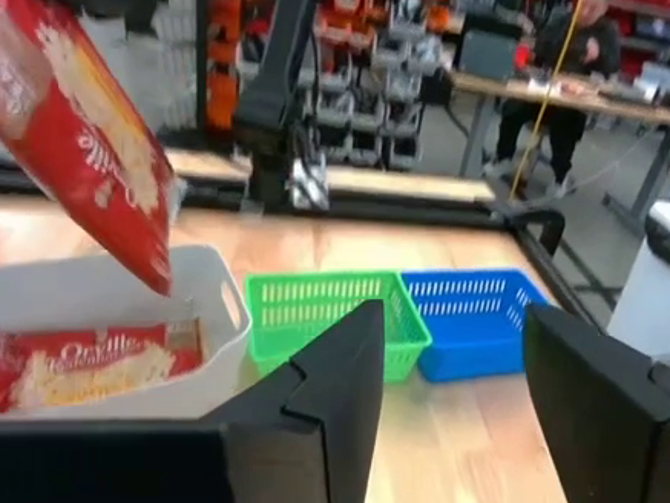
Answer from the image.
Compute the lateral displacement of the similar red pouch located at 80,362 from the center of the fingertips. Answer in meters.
left by 0.257 m
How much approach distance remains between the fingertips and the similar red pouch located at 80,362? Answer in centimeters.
about 21.7 cm
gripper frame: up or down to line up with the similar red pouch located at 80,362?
down
